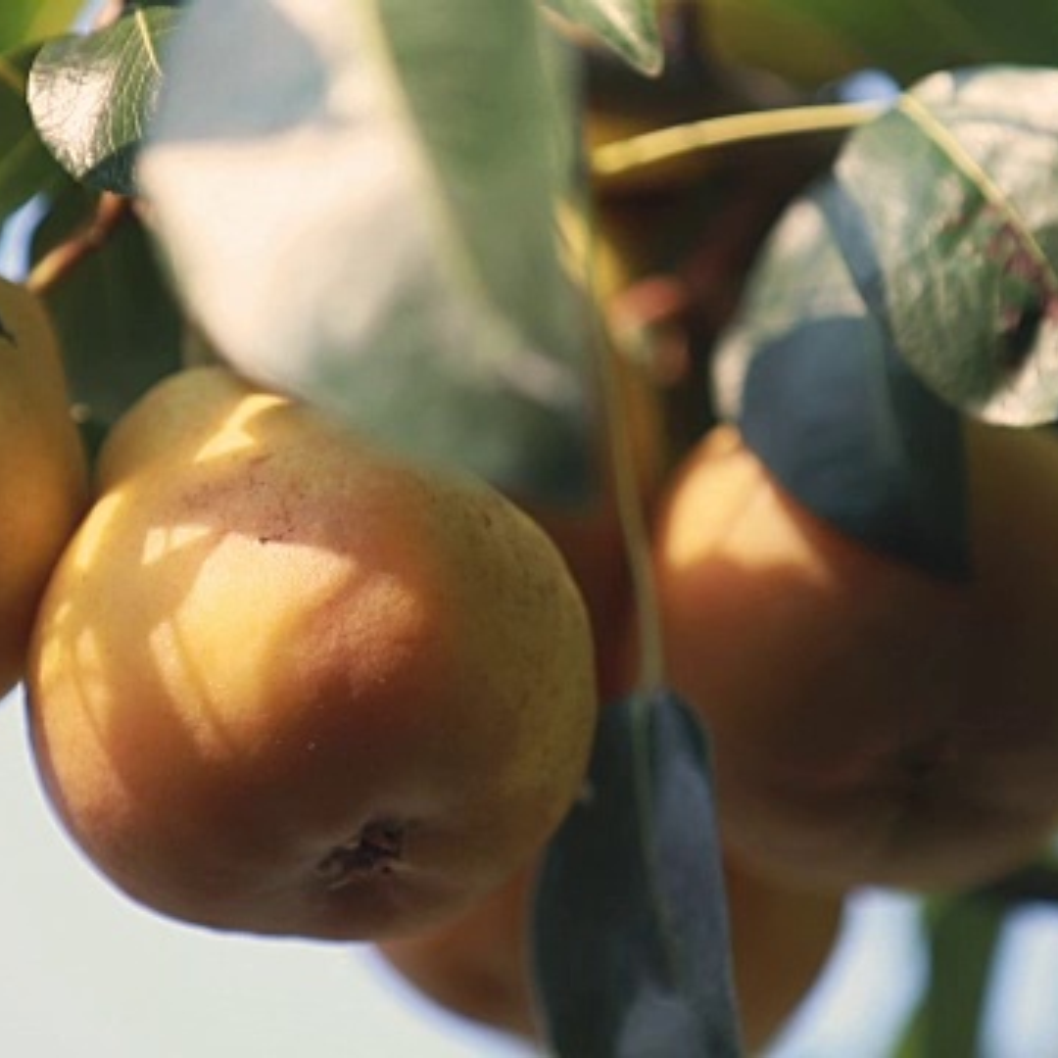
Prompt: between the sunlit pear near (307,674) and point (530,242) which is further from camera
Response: Between the sunlit pear near (307,674) and point (530,242), the more distant from the lens is the sunlit pear near (307,674).

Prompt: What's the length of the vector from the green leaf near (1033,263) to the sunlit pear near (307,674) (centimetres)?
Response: The direct distance between the green leaf near (1033,263) and the sunlit pear near (307,674) works out to 10.6 centimetres.

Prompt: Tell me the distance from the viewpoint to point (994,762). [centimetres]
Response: The range from the camera to point (994,762) is 64.9 centimetres.

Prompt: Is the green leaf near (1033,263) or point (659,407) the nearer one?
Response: Out of the green leaf near (1033,263) and point (659,407), closest to the camera is the green leaf near (1033,263).

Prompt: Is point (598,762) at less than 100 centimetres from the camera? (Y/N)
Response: Y

